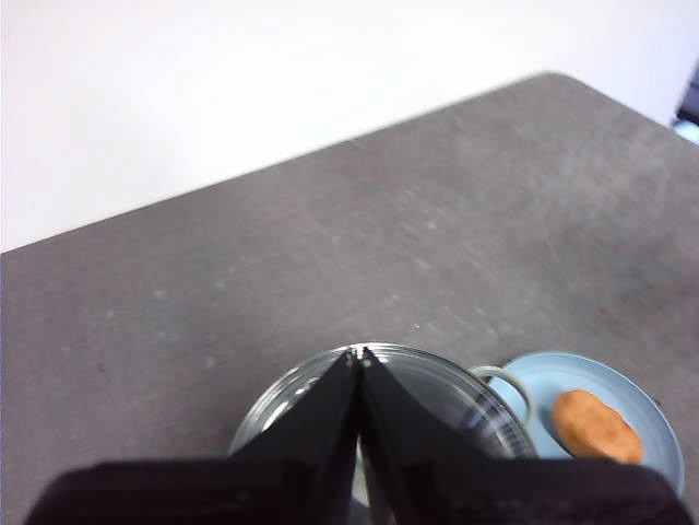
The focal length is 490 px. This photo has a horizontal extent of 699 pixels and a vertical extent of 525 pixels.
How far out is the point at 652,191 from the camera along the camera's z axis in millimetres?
841

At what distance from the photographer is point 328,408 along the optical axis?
9.5 cm

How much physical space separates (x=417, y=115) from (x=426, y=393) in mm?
710

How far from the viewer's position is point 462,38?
0.95 m

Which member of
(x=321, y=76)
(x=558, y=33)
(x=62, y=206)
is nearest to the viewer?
(x=62, y=206)

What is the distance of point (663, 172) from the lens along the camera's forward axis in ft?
2.89

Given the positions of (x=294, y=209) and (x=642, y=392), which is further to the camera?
(x=294, y=209)

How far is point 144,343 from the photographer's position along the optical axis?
634mm

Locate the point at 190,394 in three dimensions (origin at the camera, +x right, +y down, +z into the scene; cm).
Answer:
(-19.6, 15.4, 58.4)

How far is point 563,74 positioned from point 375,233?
0.69m

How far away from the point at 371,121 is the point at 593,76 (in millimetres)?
648

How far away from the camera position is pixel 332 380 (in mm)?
109

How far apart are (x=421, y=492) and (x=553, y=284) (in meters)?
0.69

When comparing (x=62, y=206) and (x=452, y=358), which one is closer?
(x=452, y=358)

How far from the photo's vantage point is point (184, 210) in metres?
0.82

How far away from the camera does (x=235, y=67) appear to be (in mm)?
753

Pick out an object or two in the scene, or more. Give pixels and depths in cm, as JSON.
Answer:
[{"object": "plate", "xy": [568, 378], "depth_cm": 58.6}]

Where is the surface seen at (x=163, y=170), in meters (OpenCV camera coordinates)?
(-0.312, -0.149, 0.799)
